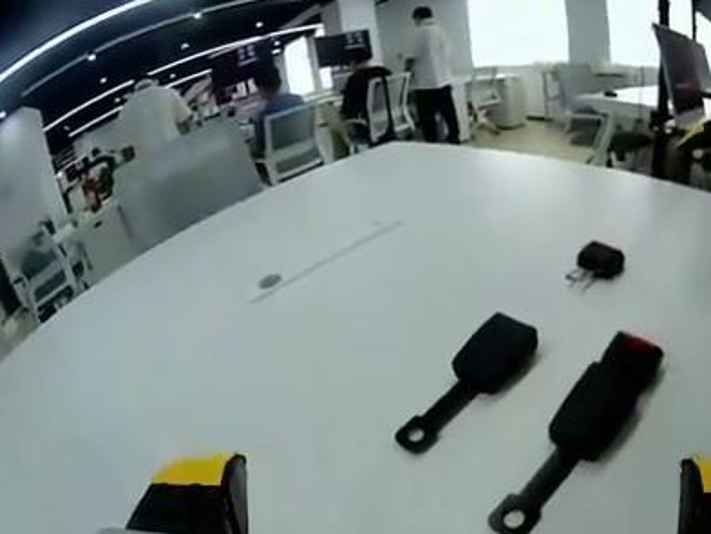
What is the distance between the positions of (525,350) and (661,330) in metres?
0.15

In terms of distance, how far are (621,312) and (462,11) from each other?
5.80 m

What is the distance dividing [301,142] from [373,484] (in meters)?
2.76

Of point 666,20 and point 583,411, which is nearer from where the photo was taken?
point 583,411

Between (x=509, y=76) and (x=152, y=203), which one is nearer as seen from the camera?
(x=152, y=203)

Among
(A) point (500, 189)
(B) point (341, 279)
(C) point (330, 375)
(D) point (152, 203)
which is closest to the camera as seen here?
(C) point (330, 375)

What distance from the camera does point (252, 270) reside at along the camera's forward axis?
661mm

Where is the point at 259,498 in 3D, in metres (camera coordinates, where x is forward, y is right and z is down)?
(0.276, -0.094, 0.189)

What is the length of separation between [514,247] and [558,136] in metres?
3.77

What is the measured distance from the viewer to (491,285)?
437mm

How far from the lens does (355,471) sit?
0.28 m

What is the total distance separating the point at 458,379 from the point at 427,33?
3496 mm

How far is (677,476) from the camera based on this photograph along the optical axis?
0.551 feet

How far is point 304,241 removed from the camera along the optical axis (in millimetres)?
701

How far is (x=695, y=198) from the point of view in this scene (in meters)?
0.48

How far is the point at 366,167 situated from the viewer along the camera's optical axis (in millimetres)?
1070

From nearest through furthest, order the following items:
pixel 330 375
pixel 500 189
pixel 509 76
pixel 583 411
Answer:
pixel 583 411 < pixel 330 375 < pixel 500 189 < pixel 509 76

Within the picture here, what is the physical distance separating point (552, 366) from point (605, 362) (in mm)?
52

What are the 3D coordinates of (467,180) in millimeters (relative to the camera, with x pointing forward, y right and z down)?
(781, 235, -188)

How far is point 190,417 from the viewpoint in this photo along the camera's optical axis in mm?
383

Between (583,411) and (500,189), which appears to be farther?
(500,189)

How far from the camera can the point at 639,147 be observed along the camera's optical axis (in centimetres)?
184.6

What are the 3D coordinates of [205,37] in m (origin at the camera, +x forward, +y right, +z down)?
(5.749, -3.045, -4.059)
